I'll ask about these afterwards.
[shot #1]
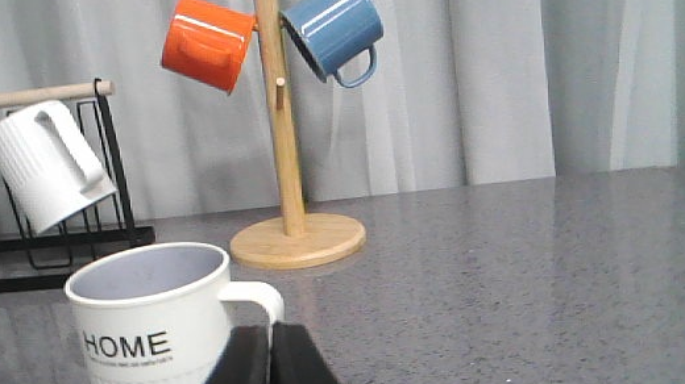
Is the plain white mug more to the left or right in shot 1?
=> left
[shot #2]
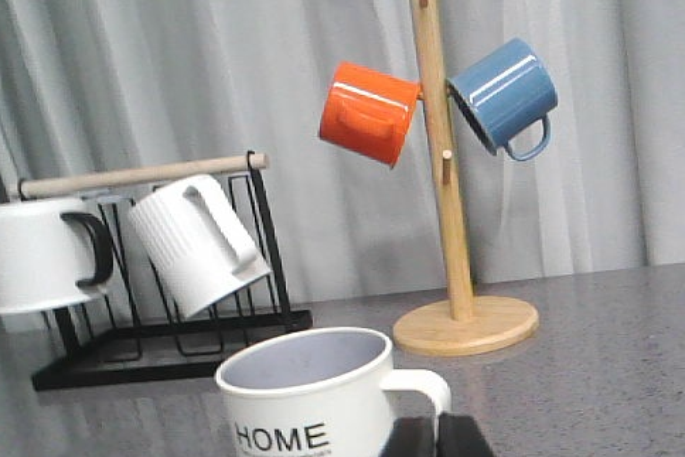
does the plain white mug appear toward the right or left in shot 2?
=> left
